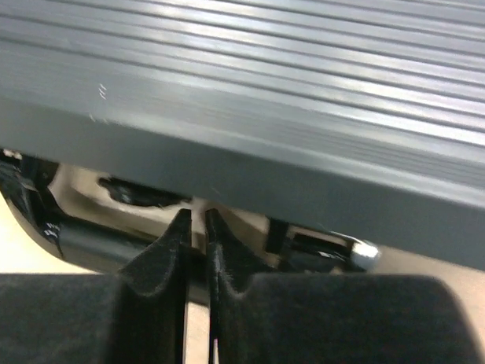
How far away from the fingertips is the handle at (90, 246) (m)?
0.049 meters
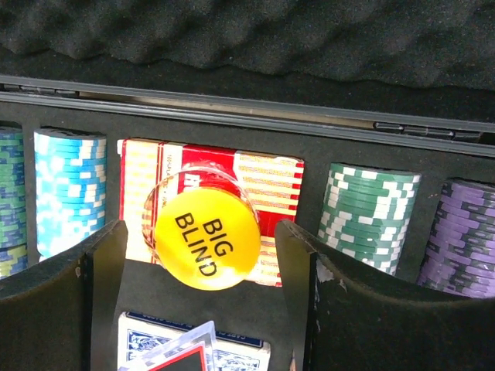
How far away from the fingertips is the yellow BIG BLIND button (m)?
0.009 meters
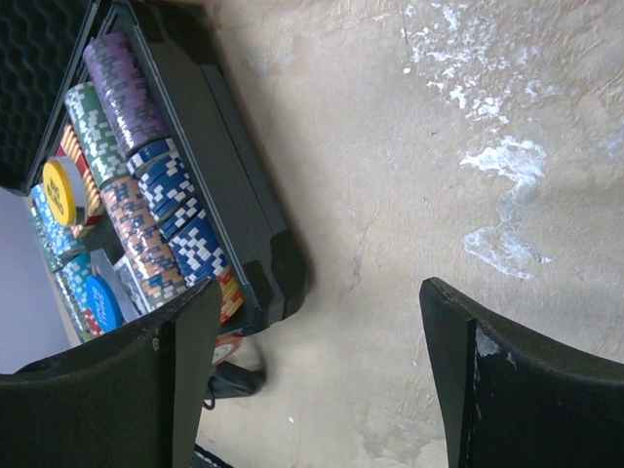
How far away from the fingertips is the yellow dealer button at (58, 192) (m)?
0.268 meters
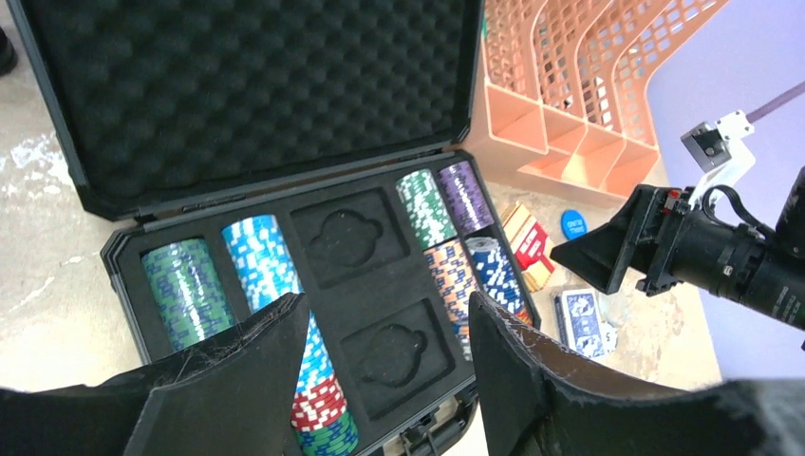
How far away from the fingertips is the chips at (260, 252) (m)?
0.166 meters
